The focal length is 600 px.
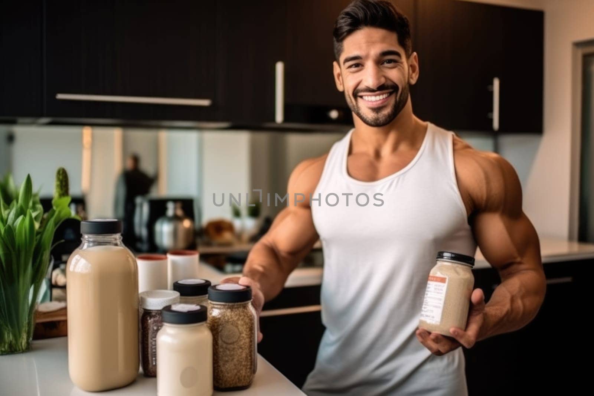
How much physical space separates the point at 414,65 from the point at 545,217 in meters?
1.82

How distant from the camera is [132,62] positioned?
2.21 metres

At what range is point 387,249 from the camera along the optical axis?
1415 millimetres

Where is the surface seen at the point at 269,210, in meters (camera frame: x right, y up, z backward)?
(-0.13, -0.06, -2.87)

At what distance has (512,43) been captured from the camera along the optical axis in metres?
2.88

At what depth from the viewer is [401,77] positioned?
1.45 meters

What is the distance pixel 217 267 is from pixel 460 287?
4.99 feet

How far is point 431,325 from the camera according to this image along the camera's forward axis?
1.00 m

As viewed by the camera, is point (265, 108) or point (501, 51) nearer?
point (265, 108)

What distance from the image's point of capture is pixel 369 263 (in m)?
1.44

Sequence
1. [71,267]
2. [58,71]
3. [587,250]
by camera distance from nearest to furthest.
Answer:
[71,267]
[58,71]
[587,250]

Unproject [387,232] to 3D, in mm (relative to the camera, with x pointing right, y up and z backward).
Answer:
(212, -81, -1407)

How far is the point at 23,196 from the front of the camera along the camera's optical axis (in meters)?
1.14

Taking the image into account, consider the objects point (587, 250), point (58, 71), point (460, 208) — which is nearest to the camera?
point (460, 208)

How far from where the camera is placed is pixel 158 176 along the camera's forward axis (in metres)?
2.64

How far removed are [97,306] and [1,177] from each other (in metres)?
1.74

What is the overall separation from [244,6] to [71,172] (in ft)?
3.21

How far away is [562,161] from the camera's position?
2916 millimetres

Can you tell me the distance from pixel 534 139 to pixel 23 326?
104 inches

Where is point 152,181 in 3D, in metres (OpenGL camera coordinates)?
(-0.63, 0.07, -2.63)

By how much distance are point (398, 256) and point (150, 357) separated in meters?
0.65

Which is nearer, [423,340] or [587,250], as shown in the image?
[423,340]

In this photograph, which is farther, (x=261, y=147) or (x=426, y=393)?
(x=261, y=147)
